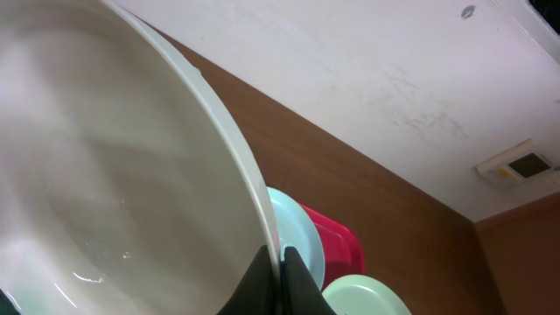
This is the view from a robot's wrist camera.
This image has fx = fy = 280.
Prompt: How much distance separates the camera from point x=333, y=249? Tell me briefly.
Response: Roughly 479 mm.

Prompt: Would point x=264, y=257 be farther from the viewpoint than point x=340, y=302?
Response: No.

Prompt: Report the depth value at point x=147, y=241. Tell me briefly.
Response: Close to 125 mm.

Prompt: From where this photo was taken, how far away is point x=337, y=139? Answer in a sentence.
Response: Point x=337, y=139 sits about 678 mm away.

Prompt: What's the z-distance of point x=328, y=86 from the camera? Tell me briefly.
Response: About 581 mm.

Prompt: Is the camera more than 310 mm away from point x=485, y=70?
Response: Yes.

